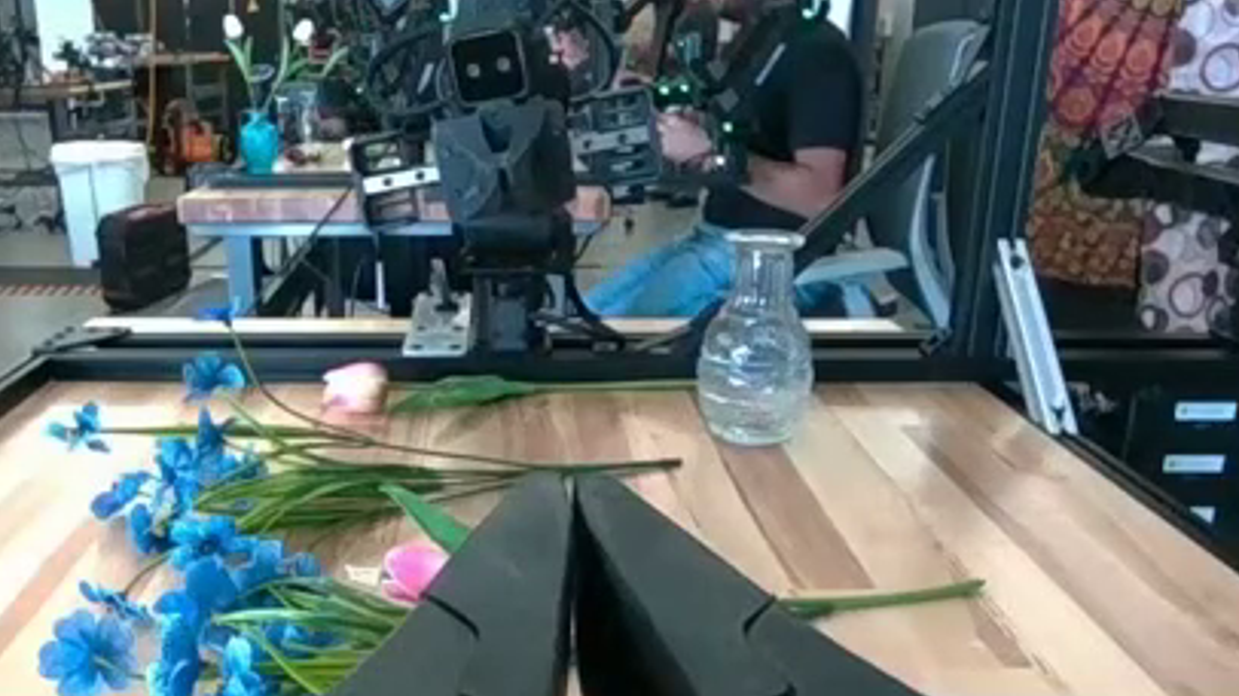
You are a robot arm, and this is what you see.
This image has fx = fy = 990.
Depth-wise, which is further back, the blue blossom at (x=90, y=651) or the green leaf at (x=456, y=392)? Answer in JSON.
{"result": "green leaf"}

Estimate the blue blossom at (x=90, y=651)'s real width, not how big it looks in the image. Use cm. Answer in JSON.
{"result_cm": 4}

If I'm looking through this camera, how far away is the pink tulip at (x=407, y=557) (cm)? Answer in JSON.
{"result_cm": 45}

How far is the blue blossom at (x=90, y=651) located from the green leaf at (x=456, y=392) (cm)? Answer in JSON.
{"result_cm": 36}

